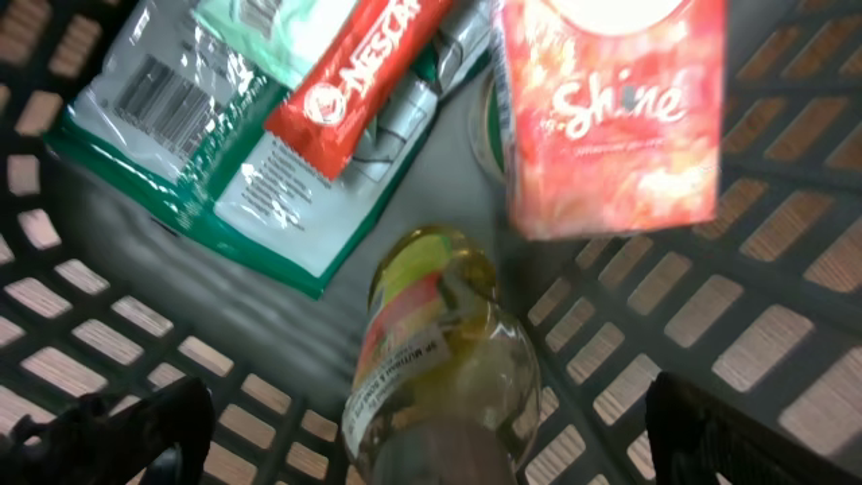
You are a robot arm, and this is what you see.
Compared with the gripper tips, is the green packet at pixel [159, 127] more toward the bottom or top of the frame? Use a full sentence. The green packet at pixel [159, 127] is nearer the top of the frame than the gripper tips.
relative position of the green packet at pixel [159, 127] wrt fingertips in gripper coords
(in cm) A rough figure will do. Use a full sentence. The arm brings its fingertips to the green packet at pixel [159, 127] by translating the gripper 12 centimeters to the left, 3 centimeters up and 12 centimeters forward.
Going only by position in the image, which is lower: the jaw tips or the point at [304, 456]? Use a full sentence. The point at [304, 456] is lower in the image.
